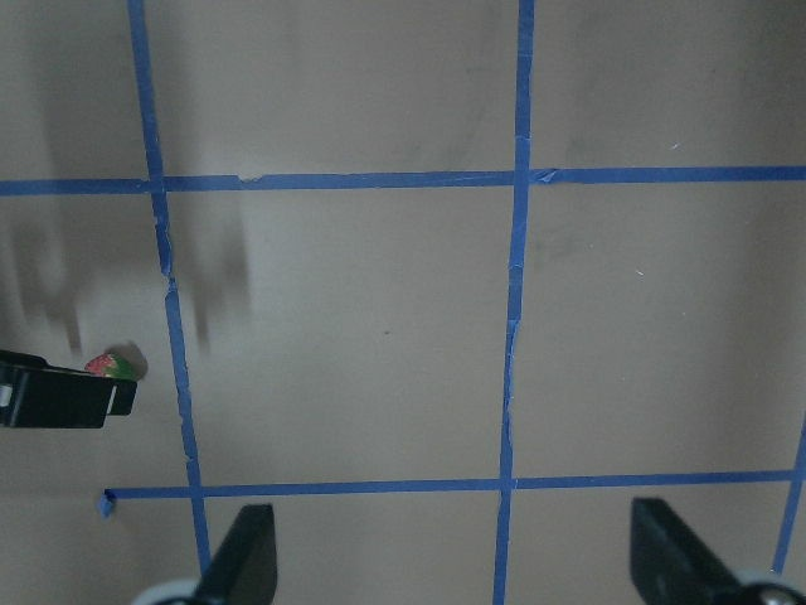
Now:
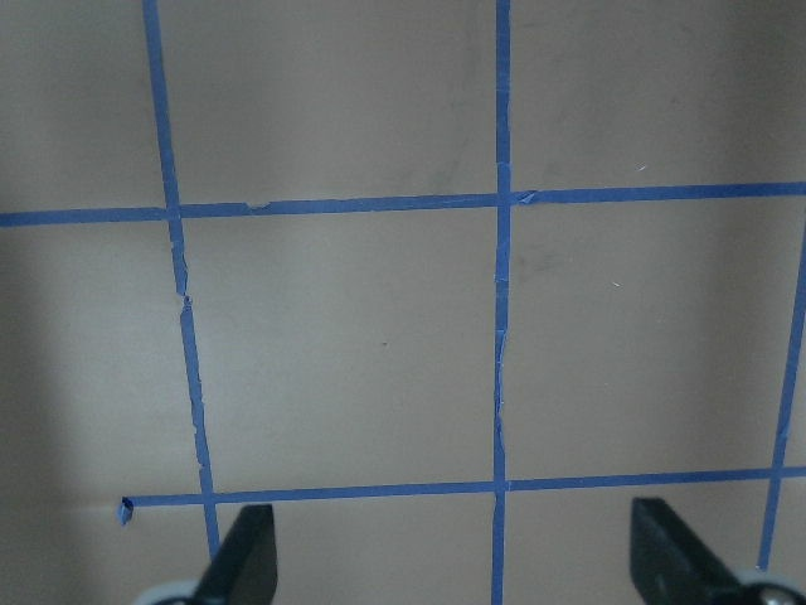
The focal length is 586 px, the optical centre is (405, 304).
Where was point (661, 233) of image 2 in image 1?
[692, 219]
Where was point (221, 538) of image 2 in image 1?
[213, 535]
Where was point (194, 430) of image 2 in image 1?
[180, 420]
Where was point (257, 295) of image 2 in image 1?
[249, 277]
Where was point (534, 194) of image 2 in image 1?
[555, 173]
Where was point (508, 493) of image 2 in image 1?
[514, 491]
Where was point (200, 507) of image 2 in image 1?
[188, 500]
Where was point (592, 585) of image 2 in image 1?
[599, 586]
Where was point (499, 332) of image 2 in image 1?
[511, 322]
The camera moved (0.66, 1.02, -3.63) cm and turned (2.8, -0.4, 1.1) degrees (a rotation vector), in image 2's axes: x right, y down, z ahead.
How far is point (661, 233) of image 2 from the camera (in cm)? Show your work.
Same point in image 1: (692, 219)
Lens distortion: small
With the camera's turn undone = (692, 219) rotated by (-2.8, 0.4, -1.1) degrees = (694, 242)
Shift in x = 694 - 661 = 33 px
Pixels from centre = 694 - 405 = 289 px
Depth = (focal length × move right - pixels from centre × move ahead) / shift = (586 × 0.66 - 289 × (-3.63)) / 33 = (386.76 - (-1049.07)) / 33 = 1435.83 / 33 = 43.5 cm
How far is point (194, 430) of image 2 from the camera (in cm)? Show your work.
Same point in image 1: (180, 420)
Lens distortion: small
With the camera's turn undone = (180, 420) rotated by (-2.8, 0.4, -1.1) degrees = (185, 454)
Shift in y = 454 - 430 = 24 px
Pixels from centre = 454 - 304 = 150 px
Depth = (focal length × move down - pixels from centre × move ahead) / shift = (586 × 1.02 - 150 × (-3.63)) / 24 = (597.72 - (-544.5)) / 24 = 1142.22 / 24 = 47.6 cm
